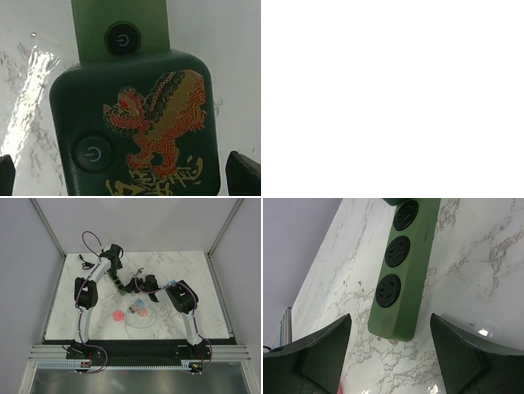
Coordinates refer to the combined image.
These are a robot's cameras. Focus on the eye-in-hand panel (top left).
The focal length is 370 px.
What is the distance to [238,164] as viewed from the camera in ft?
0.44

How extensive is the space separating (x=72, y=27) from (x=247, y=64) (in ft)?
0.33

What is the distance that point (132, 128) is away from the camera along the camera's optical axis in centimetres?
12.9

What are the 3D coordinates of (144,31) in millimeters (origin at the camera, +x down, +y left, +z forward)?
(-31, -7, 177)

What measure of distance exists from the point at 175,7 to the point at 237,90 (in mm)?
59

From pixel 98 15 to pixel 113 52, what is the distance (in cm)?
1.8

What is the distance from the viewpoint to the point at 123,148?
0.13 m

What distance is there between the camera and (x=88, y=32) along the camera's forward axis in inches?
6.97

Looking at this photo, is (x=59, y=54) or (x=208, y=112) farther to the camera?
(x=59, y=54)

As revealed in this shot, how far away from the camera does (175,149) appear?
0.13 metres

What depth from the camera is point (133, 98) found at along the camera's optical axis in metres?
0.13

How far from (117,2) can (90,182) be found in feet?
0.28

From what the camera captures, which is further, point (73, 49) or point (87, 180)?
point (73, 49)

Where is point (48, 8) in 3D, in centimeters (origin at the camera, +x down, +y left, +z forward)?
(-4.9, 4.6, 20.8)

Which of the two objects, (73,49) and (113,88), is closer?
(113,88)

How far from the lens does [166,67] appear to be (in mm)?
126

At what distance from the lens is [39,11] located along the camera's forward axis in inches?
8.20
